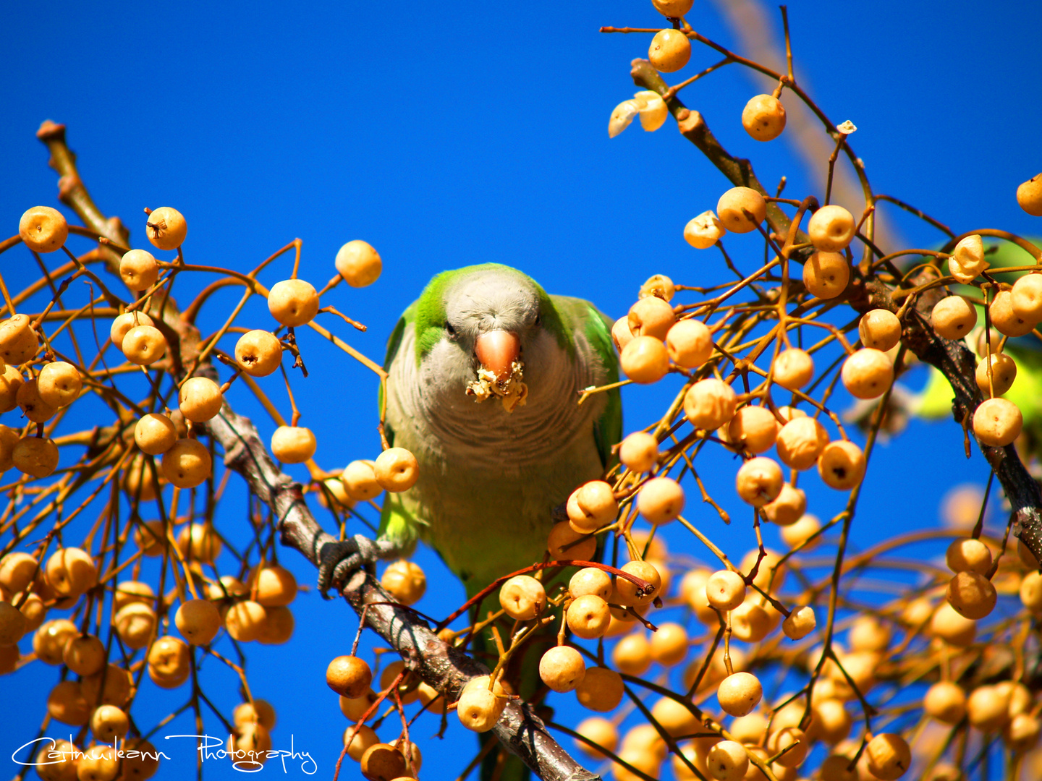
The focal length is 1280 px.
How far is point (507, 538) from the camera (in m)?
0.392
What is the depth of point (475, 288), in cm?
35.9
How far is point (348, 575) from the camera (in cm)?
30.4
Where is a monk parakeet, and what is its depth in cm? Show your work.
Location: (496, 416)
Edge pixels: (468, 591), (518, 273)
Size in pixels = sqrt((518 - 468)**2 + (591 - 273)**2) = 322 px
Real size ~ 9.5 cm
Depth = focal length * real size / size in pixels = 1280 * 9.5 / 322 = 37.8 cm
